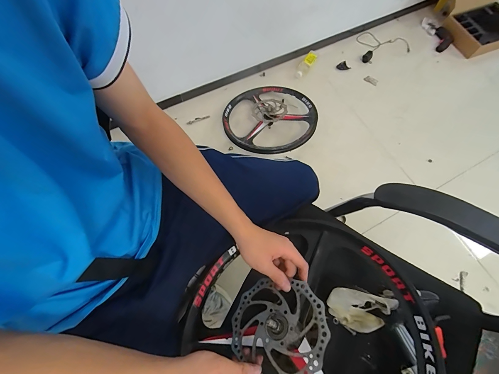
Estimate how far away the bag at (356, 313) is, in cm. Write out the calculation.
Endpoints: (329, 295), (396, 309)
True span ≈ 12.4 cm
Apparent span = √((396 - 329)² + (309 - 295)²) = 68 px
Focal length ≈ 250 px
Distance from the camera = focal length × true span / apparent span = 250 × 12.4 / 68 = 45.6 cm
